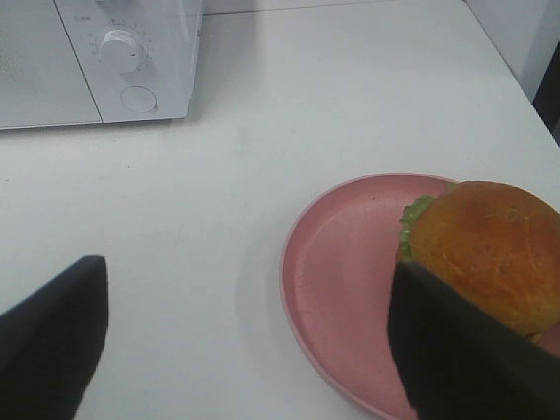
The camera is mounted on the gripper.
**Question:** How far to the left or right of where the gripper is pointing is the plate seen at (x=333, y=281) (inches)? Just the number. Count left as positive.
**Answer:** -2.7

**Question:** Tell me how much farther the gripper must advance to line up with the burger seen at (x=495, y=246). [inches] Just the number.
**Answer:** 5.7

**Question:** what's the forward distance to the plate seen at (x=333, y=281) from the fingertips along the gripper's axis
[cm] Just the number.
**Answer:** 23.1

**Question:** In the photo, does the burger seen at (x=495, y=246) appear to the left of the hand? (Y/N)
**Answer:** N

